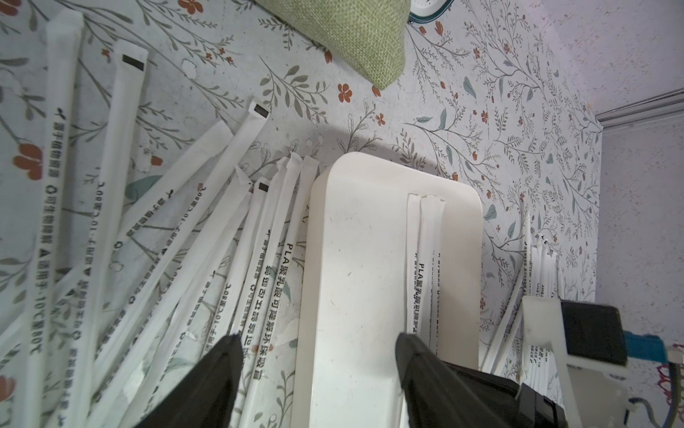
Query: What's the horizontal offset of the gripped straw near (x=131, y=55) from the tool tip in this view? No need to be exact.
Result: Probably 11 centimetres left.
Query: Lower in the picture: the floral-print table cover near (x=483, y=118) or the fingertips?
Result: In the picture, the fingertips appear lower than the floral-print table cover near (x=483, y=118).
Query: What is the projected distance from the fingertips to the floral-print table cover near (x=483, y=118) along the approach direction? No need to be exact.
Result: 28 centimetres along the approach axis.
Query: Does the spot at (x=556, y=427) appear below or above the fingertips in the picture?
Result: The spot at (x=556, y=427) appears below the fingertips in the picture.
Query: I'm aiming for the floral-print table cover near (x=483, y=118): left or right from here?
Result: Right.
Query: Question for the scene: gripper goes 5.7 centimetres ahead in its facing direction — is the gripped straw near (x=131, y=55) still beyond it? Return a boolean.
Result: True
